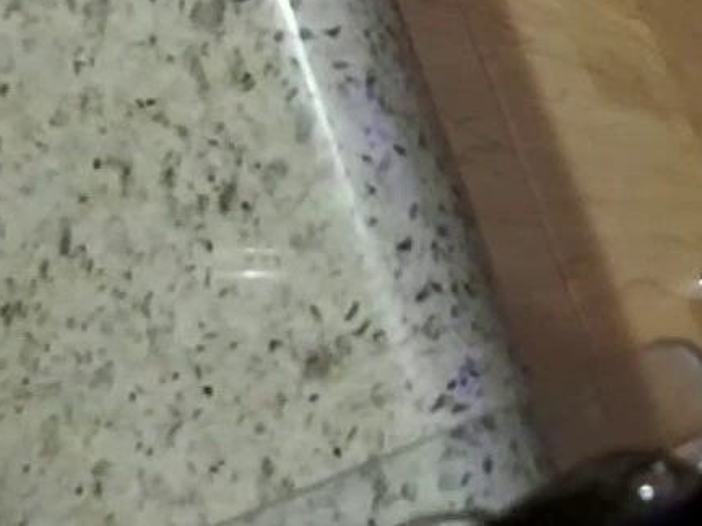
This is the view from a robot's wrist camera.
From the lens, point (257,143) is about 231 mm away.
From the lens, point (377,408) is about 214 mm away.
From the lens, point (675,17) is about 459 mm away.
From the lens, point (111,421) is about 256 mm away.
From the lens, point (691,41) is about 465 mm away.
